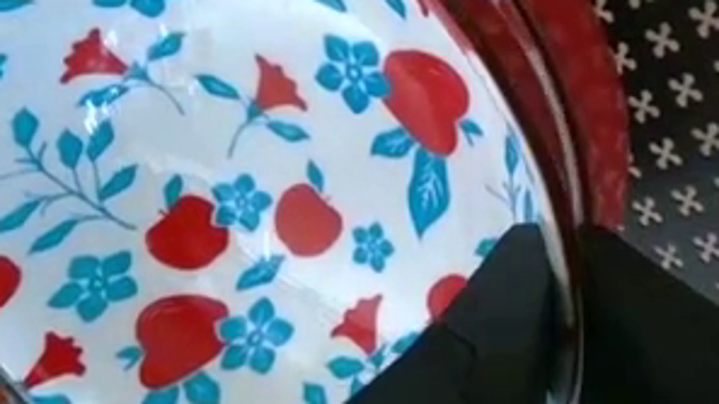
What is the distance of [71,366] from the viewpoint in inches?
6.65

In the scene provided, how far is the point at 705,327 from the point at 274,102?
0.351 feet

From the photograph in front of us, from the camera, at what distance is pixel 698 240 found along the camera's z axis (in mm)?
160

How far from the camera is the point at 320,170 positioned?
16.3 centimetres

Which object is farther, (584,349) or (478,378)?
(584,349)

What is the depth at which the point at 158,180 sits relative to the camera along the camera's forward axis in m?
0.173

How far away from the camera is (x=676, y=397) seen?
0.062m

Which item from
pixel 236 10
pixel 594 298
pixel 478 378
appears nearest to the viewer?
pixel 478 378

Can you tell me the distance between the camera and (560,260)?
0.296 feet

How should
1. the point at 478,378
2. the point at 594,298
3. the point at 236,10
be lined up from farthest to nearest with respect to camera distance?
the point at 236,10
the point at 594,298
the point at 478,378

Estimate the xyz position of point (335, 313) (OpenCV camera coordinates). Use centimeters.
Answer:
(-0.4, 2.3, 16.8)

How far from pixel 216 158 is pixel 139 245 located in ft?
0.080

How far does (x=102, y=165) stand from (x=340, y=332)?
5.9 centimetres

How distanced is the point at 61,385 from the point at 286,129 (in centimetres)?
6.6

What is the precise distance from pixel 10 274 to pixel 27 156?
0.023 metres

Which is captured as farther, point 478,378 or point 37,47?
point 37,47

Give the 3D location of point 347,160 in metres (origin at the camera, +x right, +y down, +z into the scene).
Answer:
(-0.002, -0.008, 0.159)

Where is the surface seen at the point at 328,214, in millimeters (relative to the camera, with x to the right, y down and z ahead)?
(-6, 2, 166)

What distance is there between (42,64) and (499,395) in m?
0.126

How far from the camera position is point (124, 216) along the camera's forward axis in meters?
0.174

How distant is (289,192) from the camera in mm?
168

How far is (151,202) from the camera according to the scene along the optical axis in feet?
0.571

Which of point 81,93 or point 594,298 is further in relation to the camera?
point 81,93
